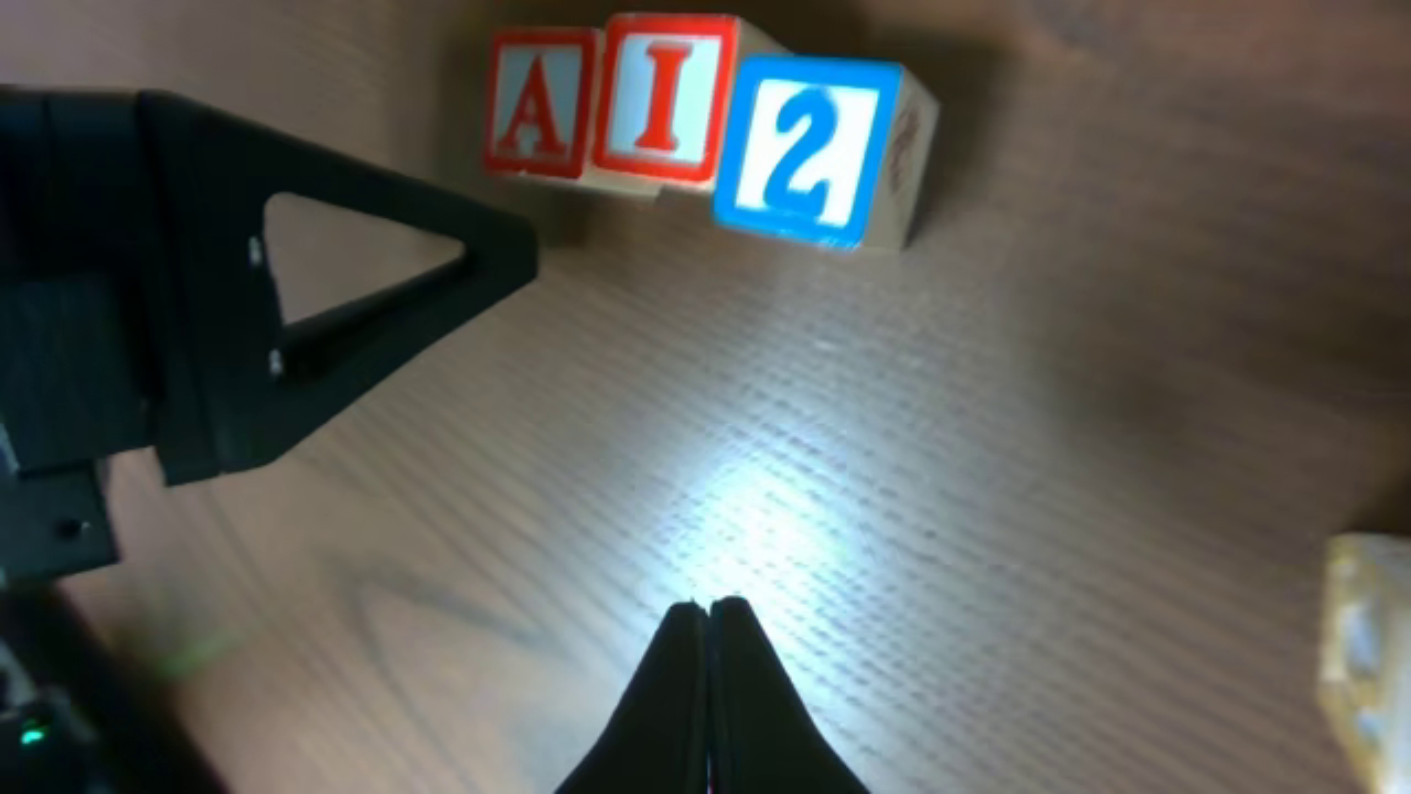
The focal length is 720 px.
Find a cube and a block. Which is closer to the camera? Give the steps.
Cube: pixel (545, 62), depth ≈ 14.7 cm
Block: pixel (830, 129), depth ≈ 12.0 cm
Comparison: 12.0 < 14.7
Answer: block
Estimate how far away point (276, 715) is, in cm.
29.9
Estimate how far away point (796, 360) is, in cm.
16.1
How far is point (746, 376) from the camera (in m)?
0.168
